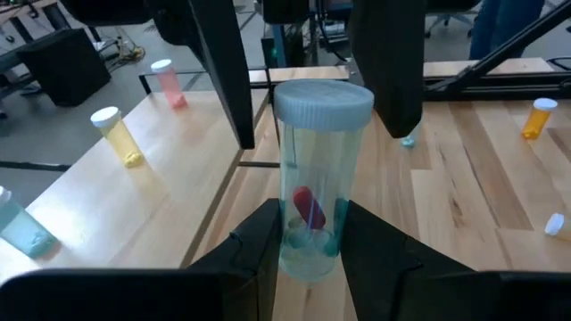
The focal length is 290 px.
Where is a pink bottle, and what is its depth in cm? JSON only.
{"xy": [161, 67], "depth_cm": 36.8}
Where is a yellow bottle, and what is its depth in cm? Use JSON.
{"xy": [544, 103], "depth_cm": 43.3}
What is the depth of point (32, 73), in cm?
257.4
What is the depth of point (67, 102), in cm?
276.1
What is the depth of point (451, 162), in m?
0.454
